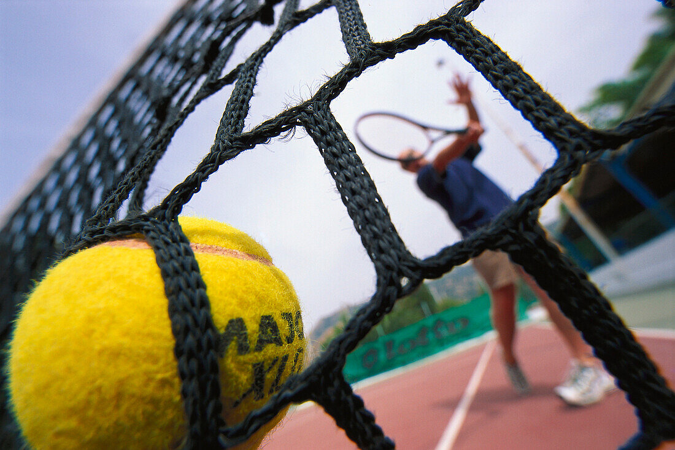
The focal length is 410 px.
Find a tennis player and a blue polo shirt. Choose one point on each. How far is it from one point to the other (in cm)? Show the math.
Tennis player: pixel (496, 266), depth ≈ 226.0 cm
Blue polo shirt: pixel (464, 194), depth ≈ 223.9 cm
Offset in the image plane ≈ 43.5 cm
Depth offset = 226.0 - 223.9 = 2.1 cm
Distance = √(offset in the image plane² + depth offset²) = √(43.5² + 2.1²) = 43.6 cm
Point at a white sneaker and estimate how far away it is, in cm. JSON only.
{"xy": [585, 385], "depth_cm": 199.6}
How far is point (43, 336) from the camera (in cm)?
79.9
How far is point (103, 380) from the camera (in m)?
0.774
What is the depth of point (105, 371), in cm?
77.5
